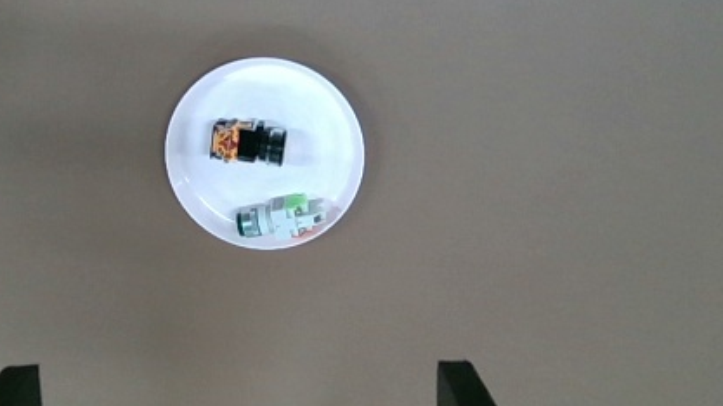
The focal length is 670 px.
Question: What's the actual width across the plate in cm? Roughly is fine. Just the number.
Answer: 18

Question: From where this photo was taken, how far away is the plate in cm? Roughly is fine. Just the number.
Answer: 62

